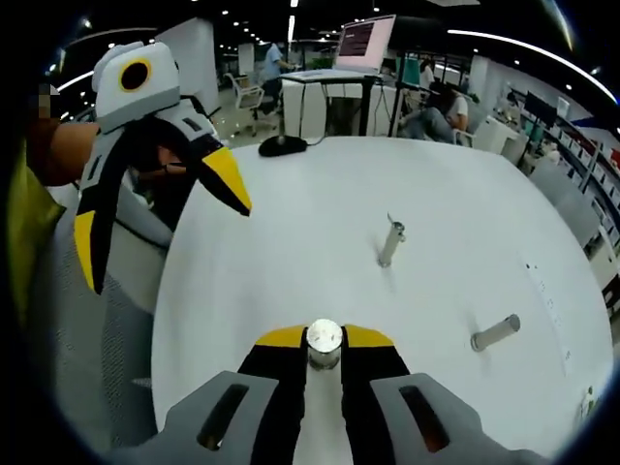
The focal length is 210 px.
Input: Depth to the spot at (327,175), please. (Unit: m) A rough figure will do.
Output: The spot at (327,175) sits about 0.37 metres away.
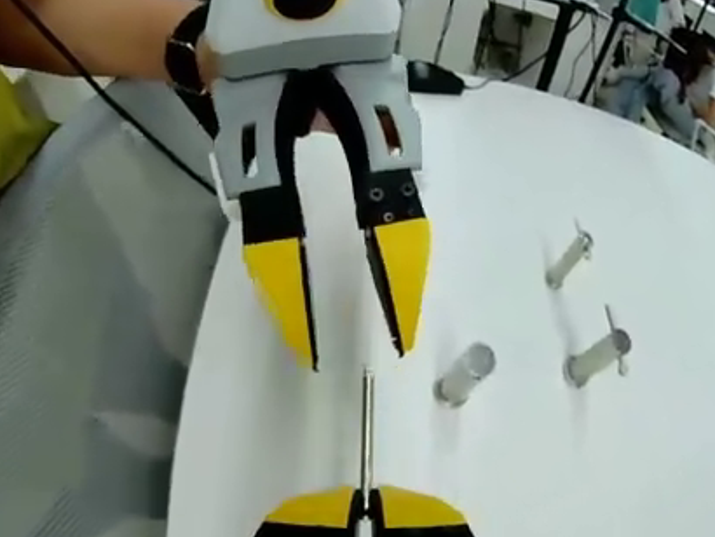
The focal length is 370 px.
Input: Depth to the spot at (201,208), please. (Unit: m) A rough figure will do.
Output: The spot at (201,208) sits about 0.32 metres away.
